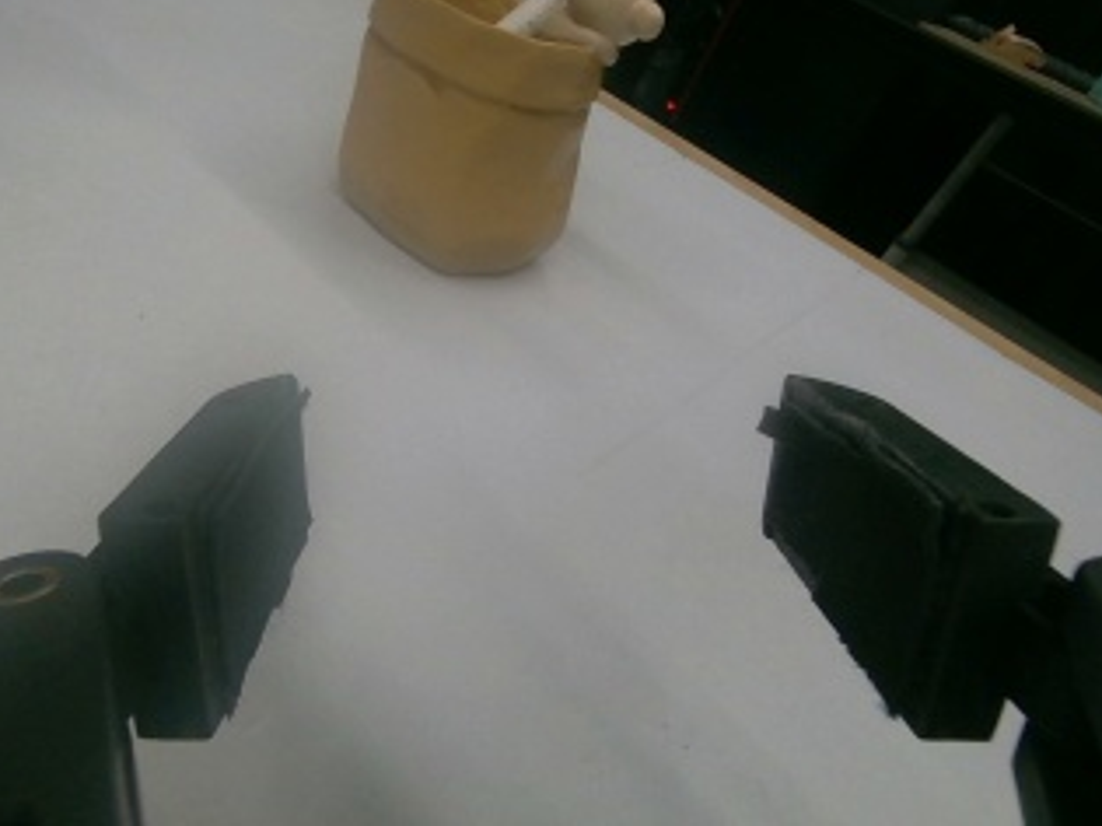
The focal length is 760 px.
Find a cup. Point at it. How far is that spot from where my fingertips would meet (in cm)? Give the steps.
Where the fingertips would meet: at (538, 464), depth ~ 11.2 cm
Cup: at (470, 141), depth ~ 22.8 cm
Forward = object depth - fingertip depth = 22.8 - 11.2 = 11.6 cm
Right of the fingertips ~ -1.1 cm
Down from the fingertips ~ -8.8 cm
Total distance = sqrt(forward**2 + right**2 + down**2) = sqrt(11.6**2 + (-1.1)**2 + (-8.8)**2) = 14.6 cm
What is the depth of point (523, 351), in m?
0.24
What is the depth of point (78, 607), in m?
0.06
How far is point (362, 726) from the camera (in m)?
0.13
